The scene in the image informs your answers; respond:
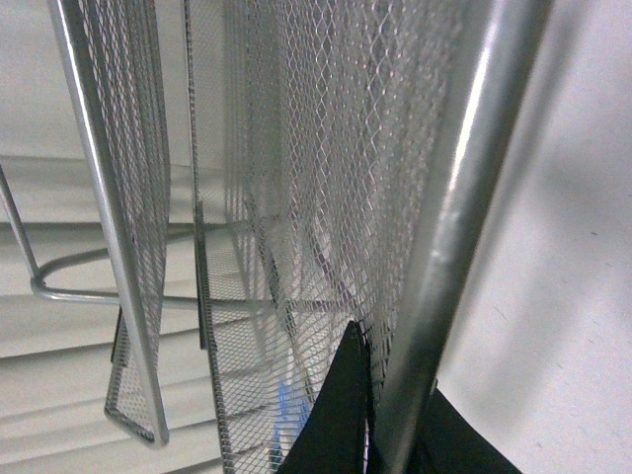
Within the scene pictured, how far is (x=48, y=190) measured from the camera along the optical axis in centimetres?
39.0

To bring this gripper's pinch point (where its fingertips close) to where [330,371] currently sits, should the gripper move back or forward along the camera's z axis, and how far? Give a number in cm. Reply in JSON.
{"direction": "back", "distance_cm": 2.3}

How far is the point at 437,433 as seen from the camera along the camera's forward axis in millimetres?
63

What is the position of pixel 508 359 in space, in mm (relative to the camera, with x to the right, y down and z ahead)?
(88, 55, 180)

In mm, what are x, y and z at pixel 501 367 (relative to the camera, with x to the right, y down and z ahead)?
(87, 60, 184)

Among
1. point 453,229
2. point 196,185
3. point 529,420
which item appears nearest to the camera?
point 453,229

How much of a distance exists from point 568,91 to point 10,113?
432mm

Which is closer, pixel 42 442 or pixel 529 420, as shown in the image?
pixel 529 420

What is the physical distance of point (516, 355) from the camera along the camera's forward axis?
0.175 metres

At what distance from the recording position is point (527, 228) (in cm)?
16.6

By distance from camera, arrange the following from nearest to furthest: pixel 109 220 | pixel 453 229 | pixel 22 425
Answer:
pixel 453 229, pixel 109 220, pixel 22 425

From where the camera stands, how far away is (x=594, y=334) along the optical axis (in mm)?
141

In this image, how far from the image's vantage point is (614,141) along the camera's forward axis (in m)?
0.130

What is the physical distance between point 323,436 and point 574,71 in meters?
0.153

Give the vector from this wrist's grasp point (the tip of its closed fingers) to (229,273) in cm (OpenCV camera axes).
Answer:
(-7.9, 0.3, 22.1)

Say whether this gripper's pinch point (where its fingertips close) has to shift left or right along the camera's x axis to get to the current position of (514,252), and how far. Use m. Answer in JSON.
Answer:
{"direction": "right", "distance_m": 0.080}

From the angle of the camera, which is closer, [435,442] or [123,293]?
[435,442]

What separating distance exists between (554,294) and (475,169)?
0.128m

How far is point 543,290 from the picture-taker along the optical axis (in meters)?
0.160

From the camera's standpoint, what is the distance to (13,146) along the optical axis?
368 mm

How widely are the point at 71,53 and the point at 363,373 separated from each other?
97mm

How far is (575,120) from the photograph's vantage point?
0.143 meters

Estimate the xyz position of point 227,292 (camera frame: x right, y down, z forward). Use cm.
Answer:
(-6.8, 3.9, 29.9)

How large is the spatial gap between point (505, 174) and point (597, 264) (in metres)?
0.055

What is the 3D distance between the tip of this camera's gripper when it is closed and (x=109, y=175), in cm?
7.8

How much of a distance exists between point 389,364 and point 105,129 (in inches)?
3.71

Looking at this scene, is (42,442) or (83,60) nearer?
(83,60)
